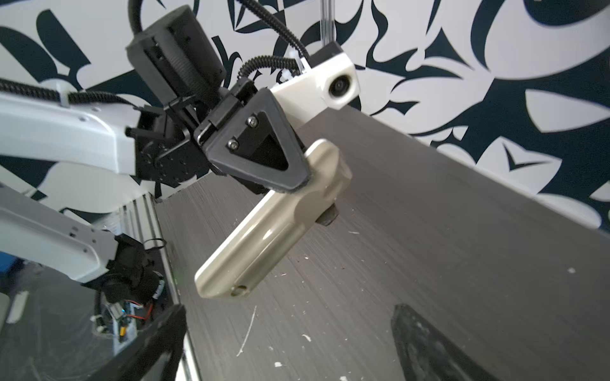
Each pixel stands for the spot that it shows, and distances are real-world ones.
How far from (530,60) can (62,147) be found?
2.317ft

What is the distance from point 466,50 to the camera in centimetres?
45.3

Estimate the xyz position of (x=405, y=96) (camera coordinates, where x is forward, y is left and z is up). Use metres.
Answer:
(0.614, -0.327, 0.260)

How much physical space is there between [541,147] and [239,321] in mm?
674

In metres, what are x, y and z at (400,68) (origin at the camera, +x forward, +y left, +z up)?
(0.589, -0.300, 0.322)

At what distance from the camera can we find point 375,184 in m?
0.54

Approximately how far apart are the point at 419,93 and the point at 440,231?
0.36 metres

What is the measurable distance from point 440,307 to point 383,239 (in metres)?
0.14

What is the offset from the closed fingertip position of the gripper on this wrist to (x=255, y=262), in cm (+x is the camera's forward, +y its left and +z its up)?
(5.2, 2.4, 0.6)

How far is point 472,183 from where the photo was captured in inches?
19.46

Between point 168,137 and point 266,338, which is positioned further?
point 266,338

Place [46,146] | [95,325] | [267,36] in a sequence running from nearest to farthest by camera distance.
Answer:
[46,146], [95,325], [267,36]

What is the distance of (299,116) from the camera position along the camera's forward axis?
0.663ft

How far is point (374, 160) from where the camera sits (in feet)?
1.93

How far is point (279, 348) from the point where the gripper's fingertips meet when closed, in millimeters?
336

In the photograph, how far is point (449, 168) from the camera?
530 millimetres

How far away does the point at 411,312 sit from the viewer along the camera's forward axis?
83 mm

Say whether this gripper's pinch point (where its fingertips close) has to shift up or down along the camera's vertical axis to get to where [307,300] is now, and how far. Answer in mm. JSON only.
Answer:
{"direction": "down", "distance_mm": 139}

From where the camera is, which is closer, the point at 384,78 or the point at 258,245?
the point at 258,245

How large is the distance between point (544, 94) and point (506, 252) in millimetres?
278

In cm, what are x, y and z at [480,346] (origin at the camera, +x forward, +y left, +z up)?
(32.3, -28.7, -21.7)

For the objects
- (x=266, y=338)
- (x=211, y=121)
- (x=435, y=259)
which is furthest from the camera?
(x=435, y=259)

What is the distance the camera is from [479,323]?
34.0 cm

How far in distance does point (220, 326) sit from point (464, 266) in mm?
465

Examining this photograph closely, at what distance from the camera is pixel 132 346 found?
0.07m

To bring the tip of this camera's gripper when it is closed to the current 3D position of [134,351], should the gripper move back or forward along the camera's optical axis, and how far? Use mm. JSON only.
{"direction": "back", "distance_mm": 27}

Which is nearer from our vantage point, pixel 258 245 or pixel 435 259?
pixel 258 245
